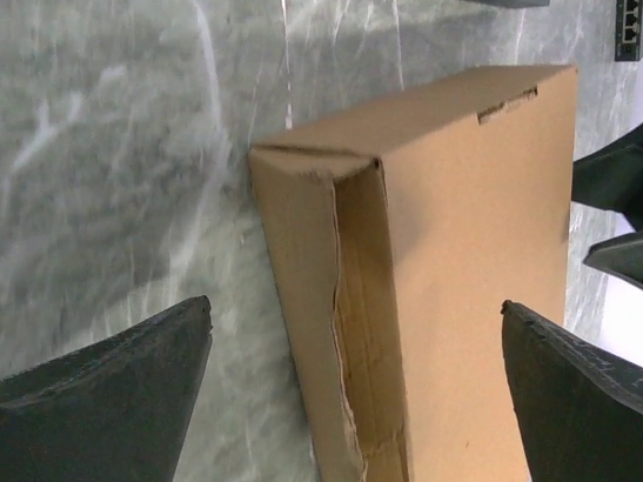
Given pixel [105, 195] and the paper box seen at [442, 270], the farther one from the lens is the paper box seen at [442, 270].
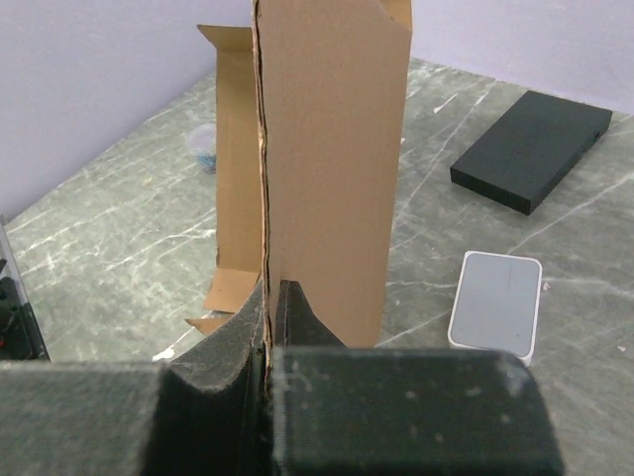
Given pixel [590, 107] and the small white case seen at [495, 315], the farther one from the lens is pixel [590, 107].
